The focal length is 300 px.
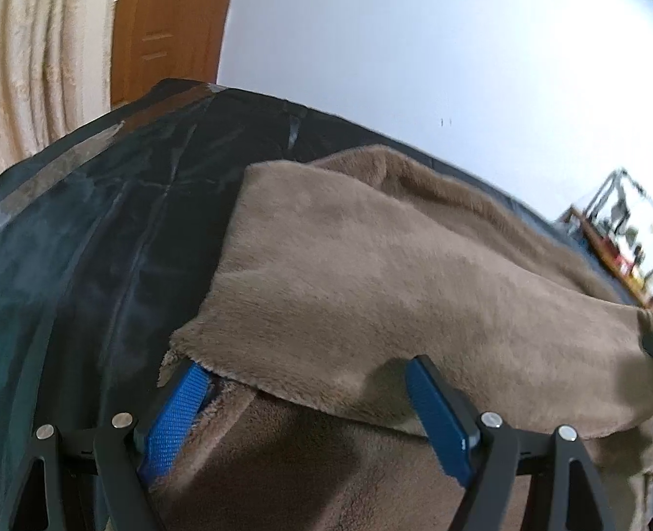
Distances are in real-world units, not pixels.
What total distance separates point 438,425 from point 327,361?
0.046 metres

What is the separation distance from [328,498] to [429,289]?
9.9 centimetres

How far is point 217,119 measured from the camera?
267 mm

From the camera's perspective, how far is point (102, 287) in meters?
0.115

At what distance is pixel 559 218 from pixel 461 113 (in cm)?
86.7

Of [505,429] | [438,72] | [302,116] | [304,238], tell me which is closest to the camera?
[505,429]

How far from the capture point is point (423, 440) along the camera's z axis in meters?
0.102

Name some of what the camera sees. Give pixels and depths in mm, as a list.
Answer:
- brown fleece garment (386,286): 130 mm
- dark bedcover (69,262): 116 mm

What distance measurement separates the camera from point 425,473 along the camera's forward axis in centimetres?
9.4

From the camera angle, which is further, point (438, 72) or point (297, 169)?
point (438, 72)

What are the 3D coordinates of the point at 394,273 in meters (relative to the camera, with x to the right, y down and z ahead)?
(0.032, 0.003, 0.137)

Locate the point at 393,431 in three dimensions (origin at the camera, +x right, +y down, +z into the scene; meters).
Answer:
(0.027, 0.064, 0.103)

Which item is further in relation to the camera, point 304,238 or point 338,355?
point 304,238

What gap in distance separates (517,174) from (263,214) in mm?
1647

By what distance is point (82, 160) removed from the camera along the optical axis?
176mm

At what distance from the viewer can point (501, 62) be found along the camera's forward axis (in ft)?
3.242

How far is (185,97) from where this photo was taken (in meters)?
0.305

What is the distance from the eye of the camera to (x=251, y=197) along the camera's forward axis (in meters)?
0.156
